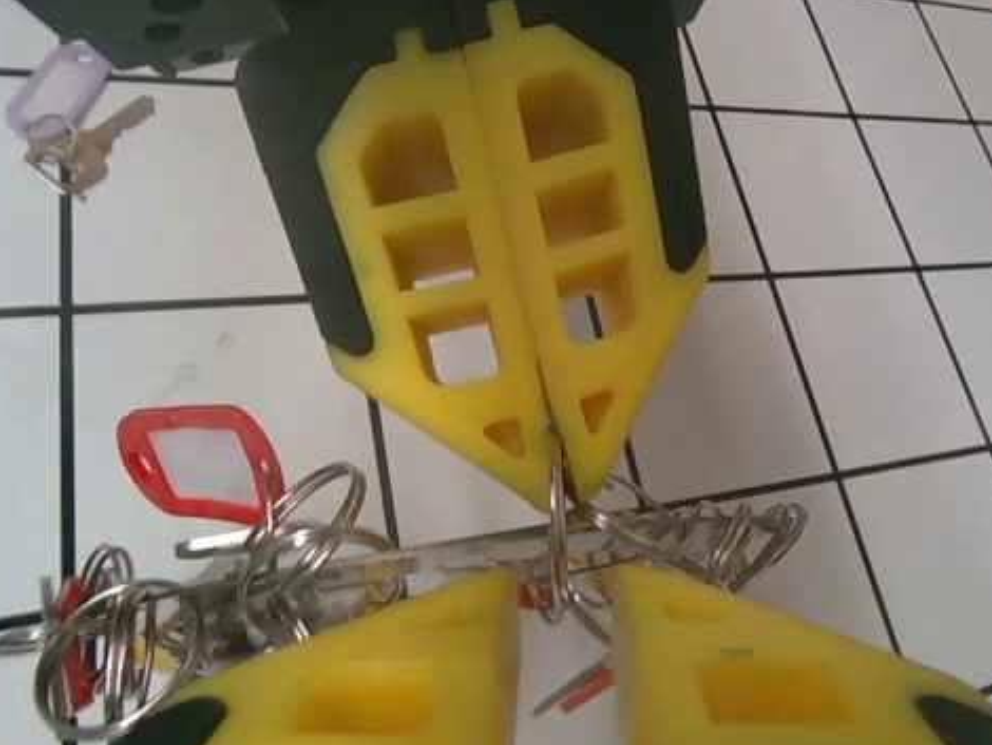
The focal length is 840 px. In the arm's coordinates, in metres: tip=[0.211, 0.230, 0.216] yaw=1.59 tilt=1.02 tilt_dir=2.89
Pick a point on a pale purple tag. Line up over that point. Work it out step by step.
Pale purple tag: pixel (60, 91)
Going straight down, the gripper lands at: (312, 710)
Gap right in the image ~ -0.121 m
Gap up in the image ~ 0.209 m
Image right, in the arm's axes = (cos(yaw), sin(yaw)) = (cos(1.59), sin(1.59)) = (-0.019, 1.000)
Image up, in the arm's axes = (-sin(yaw), cos(yaw)) = (-1.000, -0.019)
Move = gap right * image right + gap up * image up = -0.121 * (-0.019, 1.000) + 0.209 * (-1.000, -0.019) = (-0.207, -0.125) m
New position = tip + move = (0.211, 0.230) + (-0.207, -0.125) = (0.004, 0.105) m
Distance to move = sqrt((-0.207)**2 + (-0.125)**2) = 0.242 m
Lined up before moving (within 0.02 m)? 0.242 >= 0.02, so no
